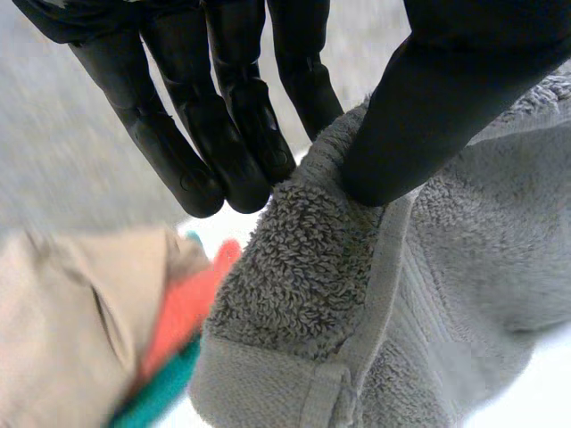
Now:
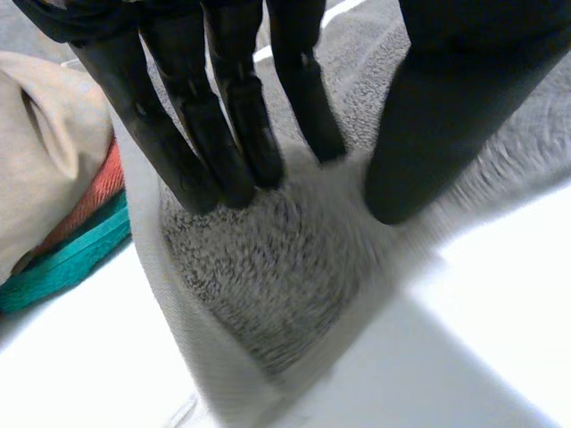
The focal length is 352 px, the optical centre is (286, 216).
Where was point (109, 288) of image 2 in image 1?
out of view
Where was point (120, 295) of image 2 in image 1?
out of view
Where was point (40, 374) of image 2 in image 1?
out of view
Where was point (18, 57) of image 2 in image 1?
[87, 246]
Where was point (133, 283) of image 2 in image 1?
out of view
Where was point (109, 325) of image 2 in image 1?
out of view
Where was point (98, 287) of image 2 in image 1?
out of view
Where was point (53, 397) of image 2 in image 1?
out of view
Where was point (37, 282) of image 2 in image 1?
out of view
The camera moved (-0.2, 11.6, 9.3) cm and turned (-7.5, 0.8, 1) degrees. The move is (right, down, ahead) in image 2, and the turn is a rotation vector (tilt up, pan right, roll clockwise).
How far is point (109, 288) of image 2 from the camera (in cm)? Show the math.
Match in image 1: out of view, so can't triangulate
Depth ≈ 20.1 cm
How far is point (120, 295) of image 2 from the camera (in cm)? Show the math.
Match in image 1: out of view, so can't triangulate
Depth ≈ 19.4 cm
